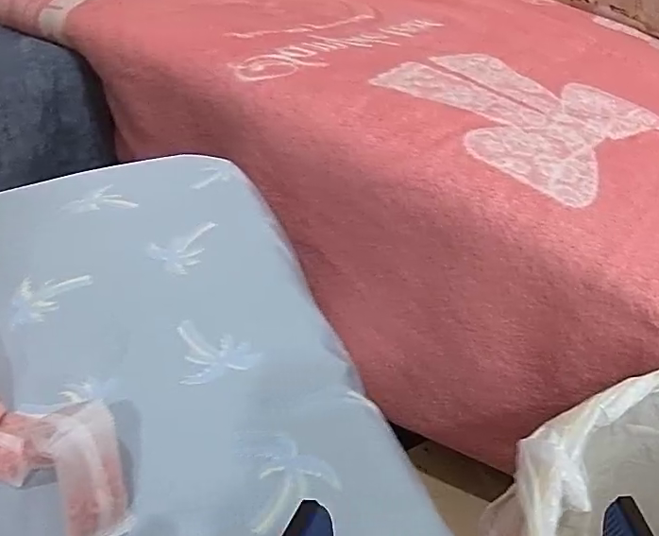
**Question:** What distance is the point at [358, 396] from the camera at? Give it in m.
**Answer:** 0.292 meters.

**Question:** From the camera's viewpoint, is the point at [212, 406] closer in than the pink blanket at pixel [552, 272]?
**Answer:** Yes.

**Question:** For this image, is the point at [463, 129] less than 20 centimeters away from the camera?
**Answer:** No.

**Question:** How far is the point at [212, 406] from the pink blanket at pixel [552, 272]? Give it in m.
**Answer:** 0.224 meters.

